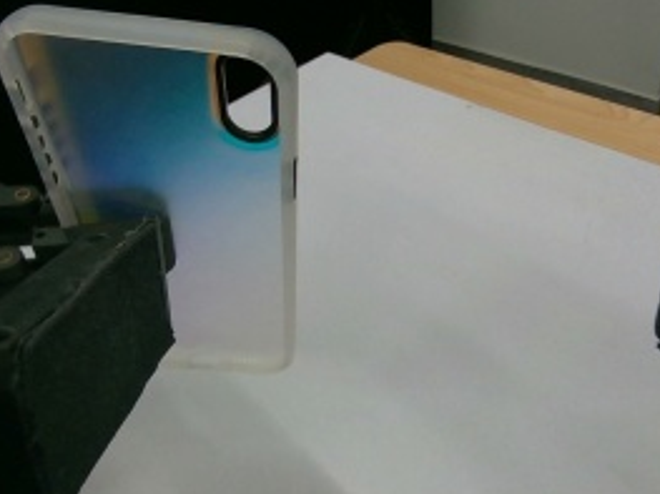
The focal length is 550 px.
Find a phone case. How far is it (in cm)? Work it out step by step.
Location: (141, 146)
Edge pixels: (46, 188), (294, 188)
Apparent span = 294 − 46 = 248 px
Physical span ≈ 7.8 cm
Distance = focal length × physical span ÷ apparent span = 550 × 7.8 ÷ 248 = 17.3 cm
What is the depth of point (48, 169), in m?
0.16
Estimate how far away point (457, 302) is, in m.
0.32
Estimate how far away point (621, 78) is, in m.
1.49
